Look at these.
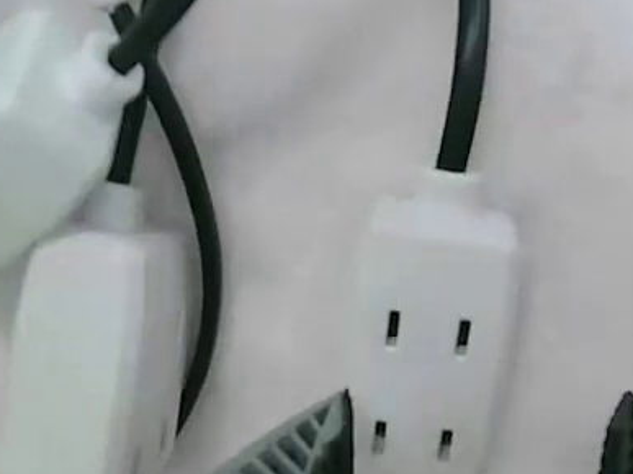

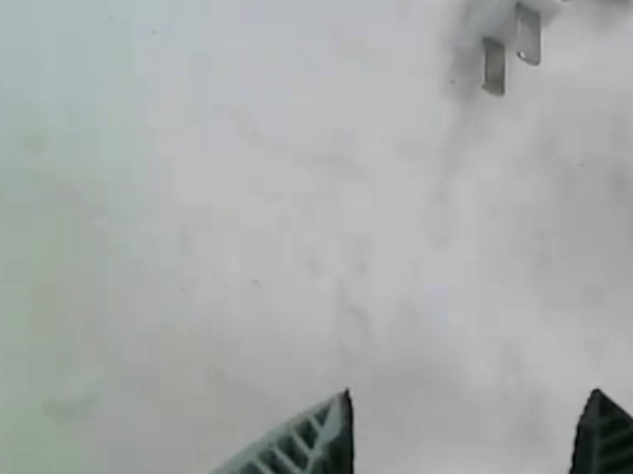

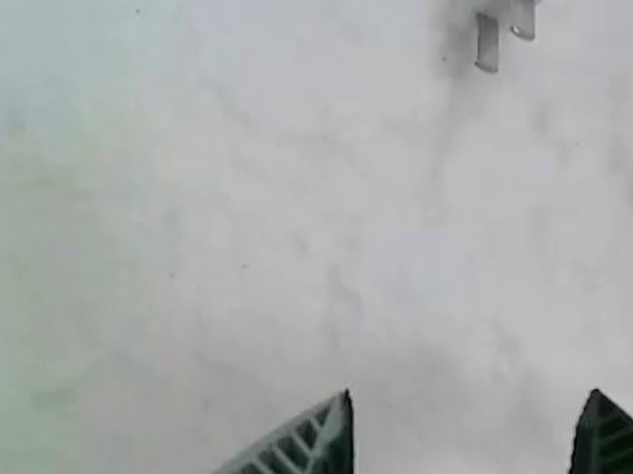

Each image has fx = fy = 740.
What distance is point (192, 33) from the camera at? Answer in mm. around 193 millimeters
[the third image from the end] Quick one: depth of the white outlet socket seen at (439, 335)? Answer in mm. around 131 millimeters
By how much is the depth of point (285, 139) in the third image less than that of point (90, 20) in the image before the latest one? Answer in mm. 30 millimeters
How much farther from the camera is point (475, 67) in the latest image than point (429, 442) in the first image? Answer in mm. 33 millimeters
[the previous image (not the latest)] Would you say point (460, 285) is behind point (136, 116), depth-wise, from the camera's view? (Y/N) N
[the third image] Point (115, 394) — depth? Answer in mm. around 179 millimeters
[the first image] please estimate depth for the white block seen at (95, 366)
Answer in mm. around 126 millimeters
